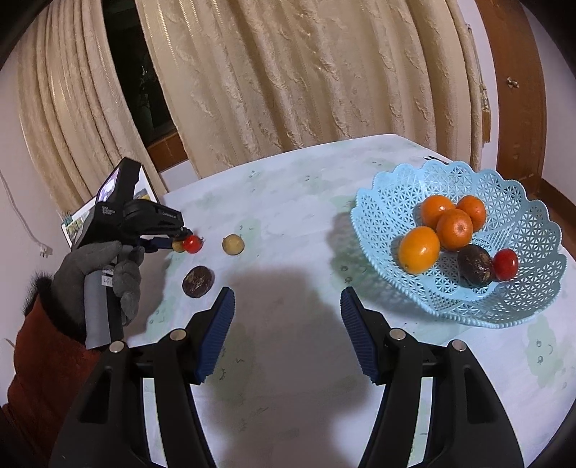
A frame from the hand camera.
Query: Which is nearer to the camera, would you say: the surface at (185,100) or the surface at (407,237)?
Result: The surface at (407,237)
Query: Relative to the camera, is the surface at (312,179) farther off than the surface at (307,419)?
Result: Yes
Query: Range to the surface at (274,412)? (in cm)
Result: 11.7 cm
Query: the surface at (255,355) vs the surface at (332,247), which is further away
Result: The surface at (332,247)
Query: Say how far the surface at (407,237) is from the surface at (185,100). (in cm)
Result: 73.4 cm
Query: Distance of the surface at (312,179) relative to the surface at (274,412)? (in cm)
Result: 35.2 cm
